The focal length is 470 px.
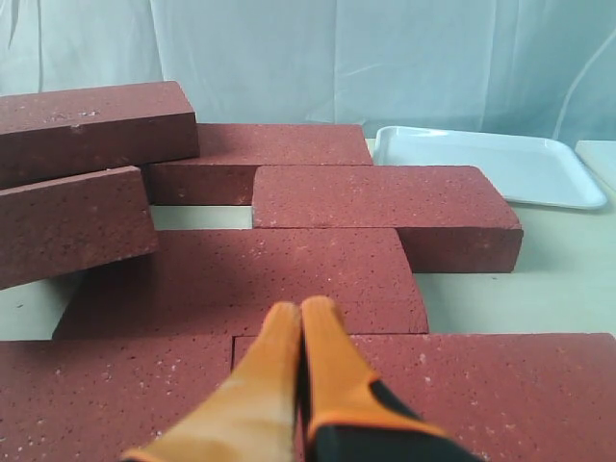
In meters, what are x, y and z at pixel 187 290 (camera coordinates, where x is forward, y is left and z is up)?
(0.330, 0.083, -0.055)

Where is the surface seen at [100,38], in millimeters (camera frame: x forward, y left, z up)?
(627, 270, 227)

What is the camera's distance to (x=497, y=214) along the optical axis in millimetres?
425

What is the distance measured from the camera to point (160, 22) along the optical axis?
0.622 metres

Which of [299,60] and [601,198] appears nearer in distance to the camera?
[601,198]

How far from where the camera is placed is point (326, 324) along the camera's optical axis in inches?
4.01

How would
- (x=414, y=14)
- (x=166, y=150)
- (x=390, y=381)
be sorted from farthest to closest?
1. (x=414, y=14)
2. (x=166, y=150)
3. (x=390, y=381)

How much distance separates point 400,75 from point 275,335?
2.067 feet

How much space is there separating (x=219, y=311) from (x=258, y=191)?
0.527ft

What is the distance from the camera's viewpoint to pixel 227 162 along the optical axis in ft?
1.648

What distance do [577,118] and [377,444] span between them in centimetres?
77.2

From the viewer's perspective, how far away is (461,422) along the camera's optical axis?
24.4 centimetres

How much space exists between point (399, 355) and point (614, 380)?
11.9 centimetres

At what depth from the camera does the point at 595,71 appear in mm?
671

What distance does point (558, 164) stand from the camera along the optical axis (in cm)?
62.5

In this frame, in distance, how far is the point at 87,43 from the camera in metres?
0.629

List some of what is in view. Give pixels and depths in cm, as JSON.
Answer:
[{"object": "white tray", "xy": [491, 164], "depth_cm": 62.7}]

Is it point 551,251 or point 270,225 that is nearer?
point 270,225
